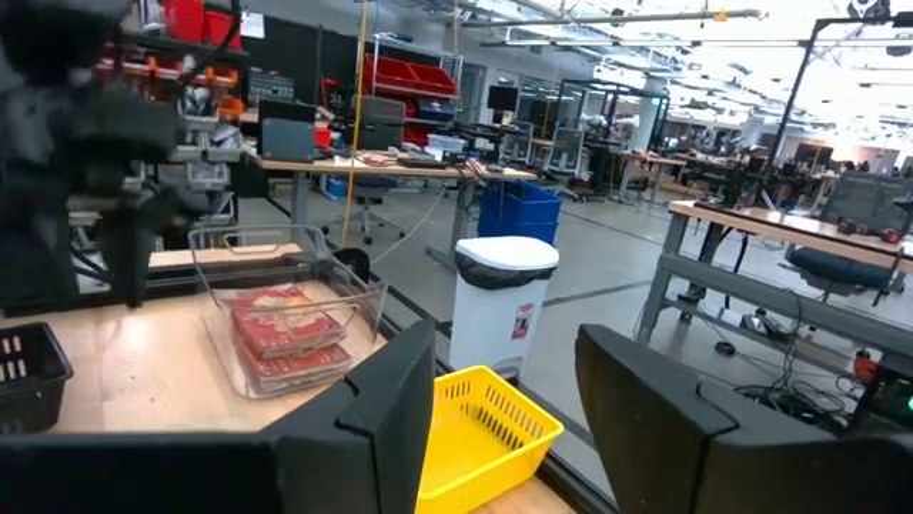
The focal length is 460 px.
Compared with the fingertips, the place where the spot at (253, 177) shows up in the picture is higher.
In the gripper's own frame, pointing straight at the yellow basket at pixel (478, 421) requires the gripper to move down.
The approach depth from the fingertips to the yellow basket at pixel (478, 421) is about 283 millimetres.
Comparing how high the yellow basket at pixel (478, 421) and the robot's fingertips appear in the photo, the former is lower.
